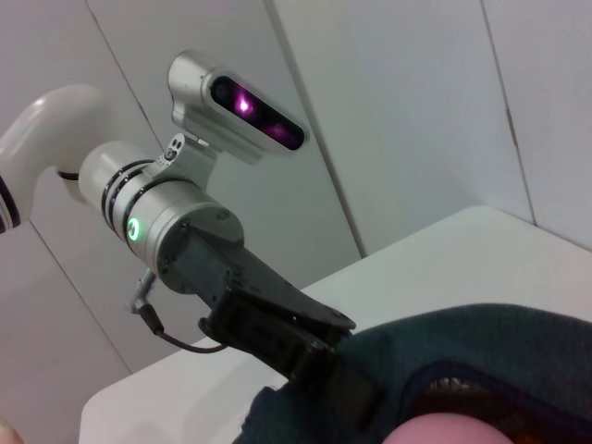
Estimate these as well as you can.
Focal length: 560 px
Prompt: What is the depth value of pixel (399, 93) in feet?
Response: ~2.6 feet

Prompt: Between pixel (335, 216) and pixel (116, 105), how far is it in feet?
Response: ~1.9 feet

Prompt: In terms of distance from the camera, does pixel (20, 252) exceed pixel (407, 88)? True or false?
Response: true

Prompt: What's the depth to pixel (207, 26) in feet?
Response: ~4.1 feet

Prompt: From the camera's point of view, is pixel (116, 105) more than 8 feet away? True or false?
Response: false

